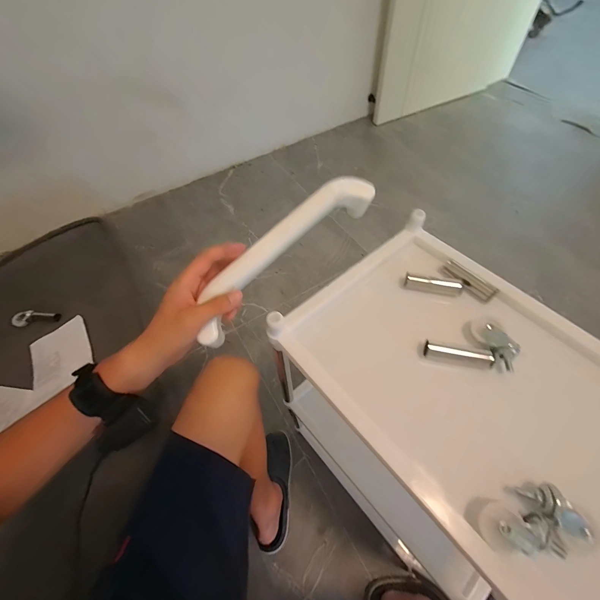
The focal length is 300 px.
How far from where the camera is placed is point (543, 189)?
1.250 metres

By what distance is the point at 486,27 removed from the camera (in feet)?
4.931

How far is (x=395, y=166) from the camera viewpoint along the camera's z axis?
151.0 cm

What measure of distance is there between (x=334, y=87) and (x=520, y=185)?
1058 millimetres

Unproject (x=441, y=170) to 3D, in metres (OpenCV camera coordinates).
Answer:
(0.698, -0.641, 1.463)

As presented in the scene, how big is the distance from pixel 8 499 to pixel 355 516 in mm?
755

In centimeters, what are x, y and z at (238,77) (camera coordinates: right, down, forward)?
(-26.9, -97.5, 129.5)

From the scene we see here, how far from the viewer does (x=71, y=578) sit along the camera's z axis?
0.460 m

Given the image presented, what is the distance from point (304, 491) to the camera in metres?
0.820

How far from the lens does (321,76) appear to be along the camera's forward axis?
1.536 metres

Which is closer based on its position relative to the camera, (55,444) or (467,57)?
(55,444)

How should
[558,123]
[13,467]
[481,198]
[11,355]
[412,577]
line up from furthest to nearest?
[558,123], [481,198], [11,355], [412,577], [13,467]

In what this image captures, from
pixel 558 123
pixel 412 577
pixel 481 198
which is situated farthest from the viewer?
pixel 558 123

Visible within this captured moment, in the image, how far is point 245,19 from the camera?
3.765 ft

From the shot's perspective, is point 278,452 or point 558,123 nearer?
point 278,452

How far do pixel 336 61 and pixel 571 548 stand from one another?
1.910 meters

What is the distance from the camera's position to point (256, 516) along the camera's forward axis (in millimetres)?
641

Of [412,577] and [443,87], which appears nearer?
[412,577]

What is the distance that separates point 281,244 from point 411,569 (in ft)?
2.601

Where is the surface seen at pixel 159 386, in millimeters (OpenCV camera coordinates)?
(-314, 194, 662)

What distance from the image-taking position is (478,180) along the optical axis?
138.8cm

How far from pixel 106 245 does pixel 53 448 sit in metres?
0.711

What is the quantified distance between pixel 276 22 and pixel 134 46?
622 millimetres
